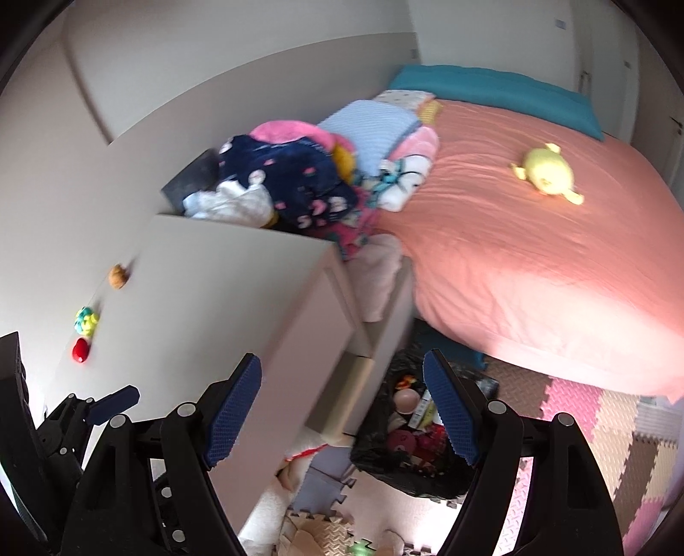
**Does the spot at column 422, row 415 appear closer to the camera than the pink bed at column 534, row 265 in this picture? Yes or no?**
no

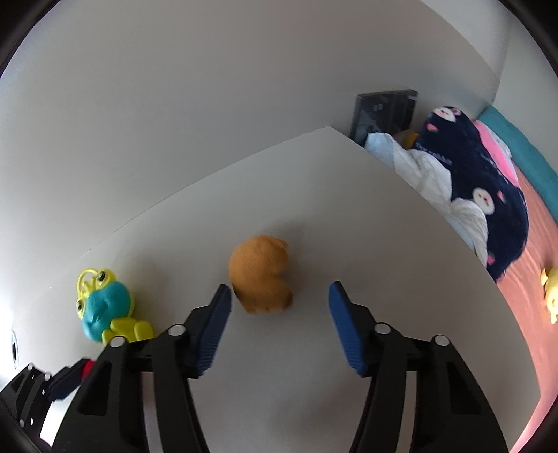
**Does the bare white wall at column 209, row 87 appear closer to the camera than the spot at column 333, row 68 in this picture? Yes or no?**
yes

